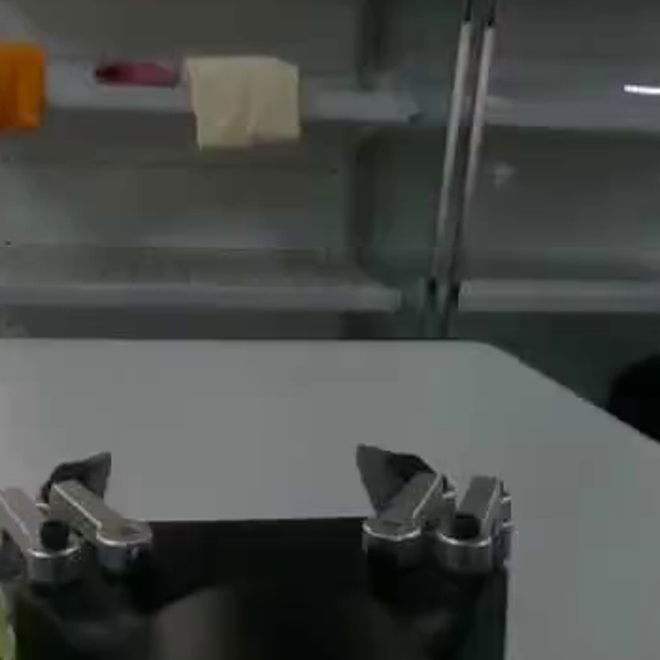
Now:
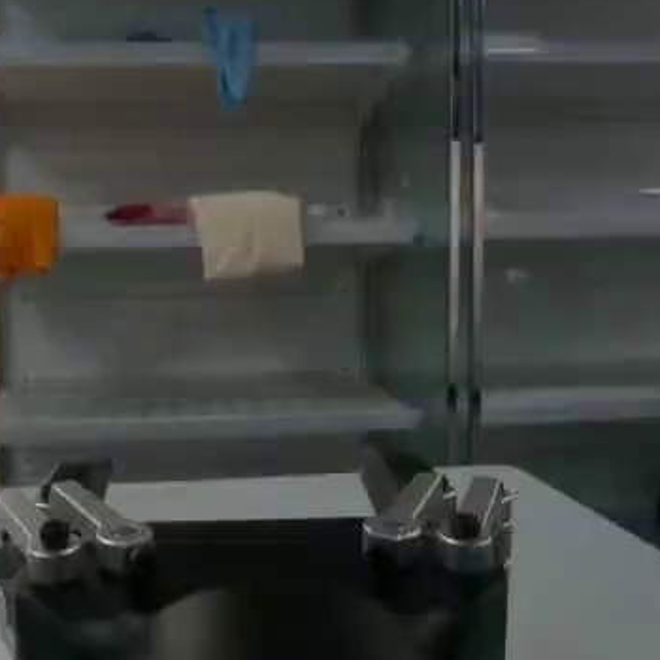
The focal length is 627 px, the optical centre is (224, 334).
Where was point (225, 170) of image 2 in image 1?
[221, 31]
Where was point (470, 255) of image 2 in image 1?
[467, 141]
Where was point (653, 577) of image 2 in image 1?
[606, 442]
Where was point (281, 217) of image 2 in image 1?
[278, 86]
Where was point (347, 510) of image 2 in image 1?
[333, 374]
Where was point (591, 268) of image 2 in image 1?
[582, 163]
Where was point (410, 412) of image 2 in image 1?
[390, 292]
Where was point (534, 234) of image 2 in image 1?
[534, 122]
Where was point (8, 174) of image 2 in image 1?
out of view
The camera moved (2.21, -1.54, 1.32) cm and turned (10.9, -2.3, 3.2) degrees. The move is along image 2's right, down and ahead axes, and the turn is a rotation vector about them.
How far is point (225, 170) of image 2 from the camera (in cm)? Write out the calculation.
Match in image 1: (221, 31)
Lens distortion: small
Corrected for the turn = (221, 31) rotated by (-10.9, 2.3, -3.2) degrees = (233, 167)
Parallax in x = 233 - 225 = 8 px, too small to triangulate
Depth ≈ 153.1 cm
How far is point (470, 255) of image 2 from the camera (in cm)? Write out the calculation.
Match in image 1: (467, 141)
Lens distortion: small
Corrected for the turn = (467, 141) rotated by (-10.9, 2.3, -3.2) degrees = (478, 250)
Parallax in x = 478 - 470 = 8 px, too small to triangulate
Depth ≈ 106.0 cm
